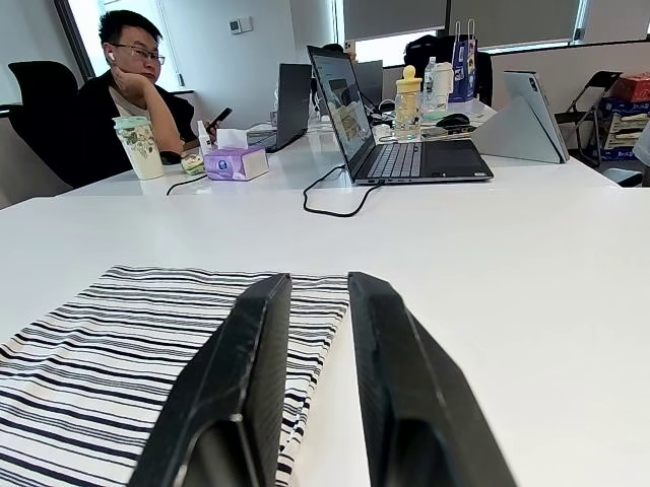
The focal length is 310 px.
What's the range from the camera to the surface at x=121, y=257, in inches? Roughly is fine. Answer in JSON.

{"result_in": 17}

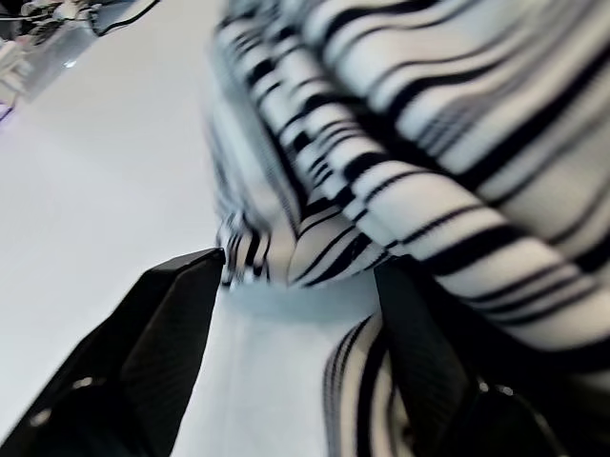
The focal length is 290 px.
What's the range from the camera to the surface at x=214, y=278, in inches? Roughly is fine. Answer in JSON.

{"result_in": 3}

